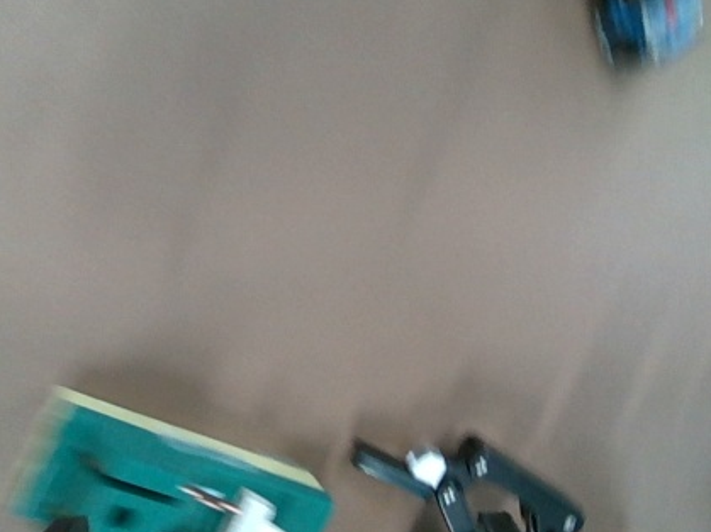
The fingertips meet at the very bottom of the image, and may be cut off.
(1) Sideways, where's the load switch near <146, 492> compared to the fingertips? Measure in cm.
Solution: I'd say 5.2 centimetres to the left.
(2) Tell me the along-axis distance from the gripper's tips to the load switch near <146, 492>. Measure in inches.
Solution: Looks like 2.5 inches.
